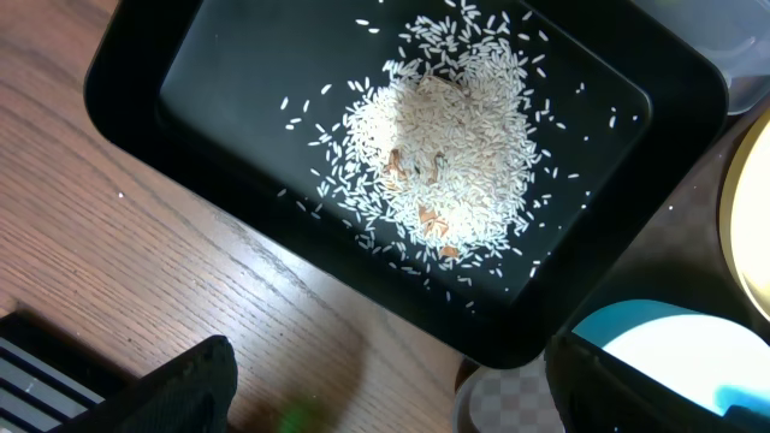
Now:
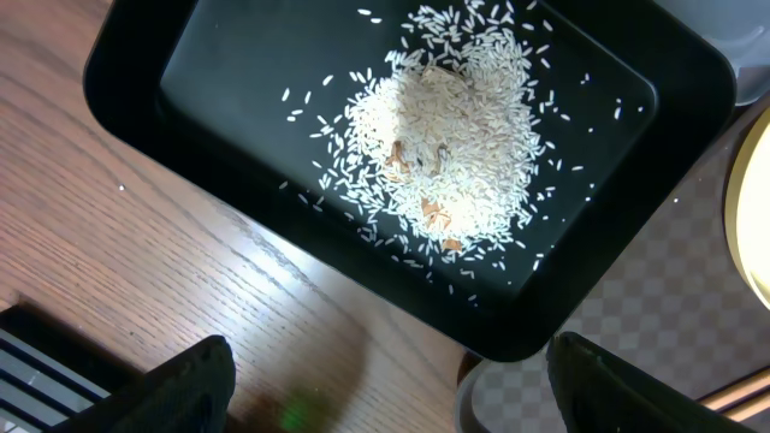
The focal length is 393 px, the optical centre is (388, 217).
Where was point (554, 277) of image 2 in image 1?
[550, 283]
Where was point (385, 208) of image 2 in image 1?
[383, 216]
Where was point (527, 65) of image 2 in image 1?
[523, 74]
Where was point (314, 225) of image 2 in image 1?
[312, 232]
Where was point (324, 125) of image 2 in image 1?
[322, 133]
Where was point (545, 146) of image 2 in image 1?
[541, 154]
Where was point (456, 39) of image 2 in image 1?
[453, 48]
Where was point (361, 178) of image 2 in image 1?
[359, 186]
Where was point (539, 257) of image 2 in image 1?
[536, 264]
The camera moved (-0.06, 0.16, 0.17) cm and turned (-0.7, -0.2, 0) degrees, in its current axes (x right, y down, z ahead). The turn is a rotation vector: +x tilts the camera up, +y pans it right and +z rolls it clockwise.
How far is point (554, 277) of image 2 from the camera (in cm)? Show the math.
Match in image 1: (550, 283)
Lens distortion: small
With the camera's turn undone = (550, 283) rotated by (0.7, 0.2, 0) degrees = (551, 278)
Disparity in x = 551 - 554 = -3 px, too small to triangulate
Depth by eye ≈ 23.3 cm
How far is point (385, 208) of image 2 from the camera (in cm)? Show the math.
Match in image 1: (383, 216)
Lens distortion: small
With the camera's turn undone = (383, 216) rotated by (0.7, 0.2, 0) degrees = (384, 211)
Disparity in y = 211 - 208 = 3 px, too small to triangulate
Depth by eye ≈ 23.4 cm
